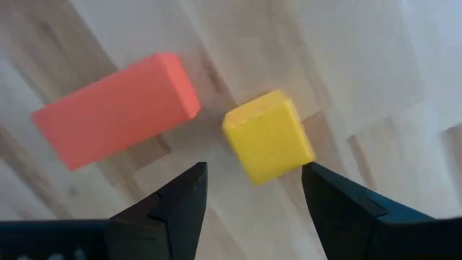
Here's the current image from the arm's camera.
**Question:** Which way does the red-orange block at x=140, y=102 slide in the picture if it's pulled away from the yellow cube at x=263, y=131, right or left? Format: JSON
**Answer:** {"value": "left"}

**Question:** Facing the camera, which way do I nudge the red-orange block at x=140, y=102 so it gets nearer the yellow cube at x=263, y=131, my left or right? Format: JSON
**Answer:** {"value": "left"}

